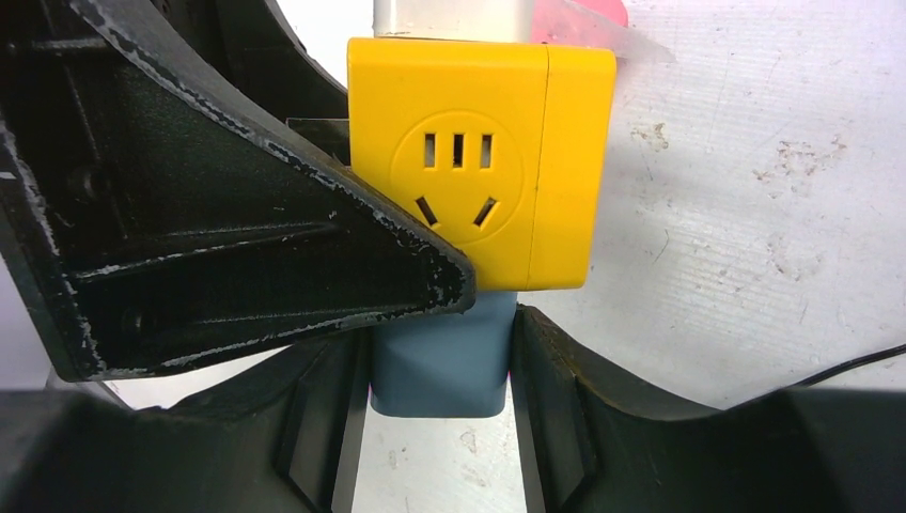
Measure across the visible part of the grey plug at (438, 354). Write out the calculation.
True size ≈ 3.8 cm
Edge pixels: (374, 354), (509, 354)
Size in pixels = 509 − 374 = 135 px
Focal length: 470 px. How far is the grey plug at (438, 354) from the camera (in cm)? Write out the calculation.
Depth = focal length × true size / size in pixels = 470 × 3.8 / 135 = 13.2 cm
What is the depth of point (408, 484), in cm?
29.9
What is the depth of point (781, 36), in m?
0.233
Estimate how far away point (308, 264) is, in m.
0.101
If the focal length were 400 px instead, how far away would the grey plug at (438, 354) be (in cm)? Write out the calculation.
Depth = focal length × true size / size in pixels = 400 × 3.8 / 135 = 11.3 cm
